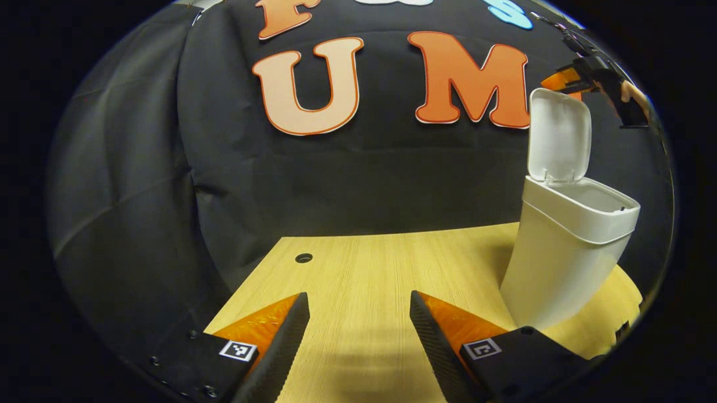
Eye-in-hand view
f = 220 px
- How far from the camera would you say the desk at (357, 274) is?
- 47.1cm
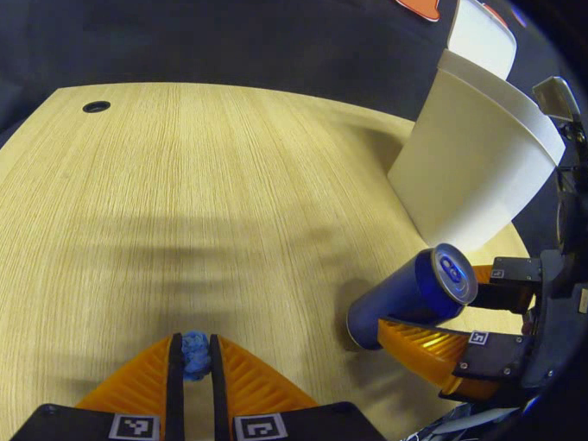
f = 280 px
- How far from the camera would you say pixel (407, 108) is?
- 64.7cm
